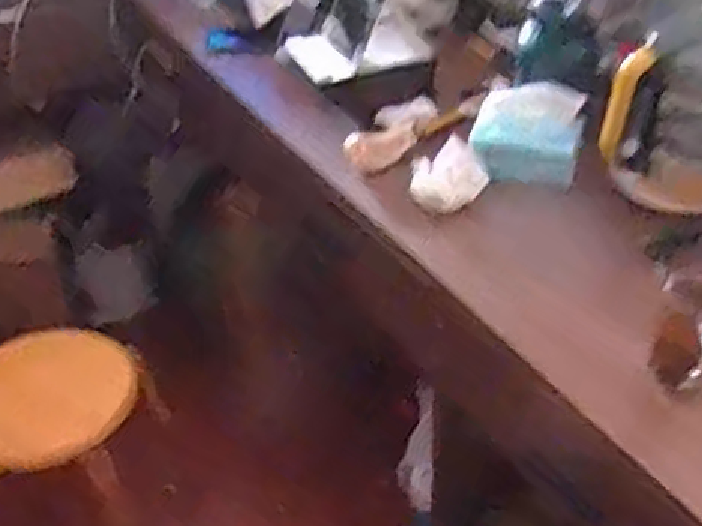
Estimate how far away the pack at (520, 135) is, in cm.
113.1
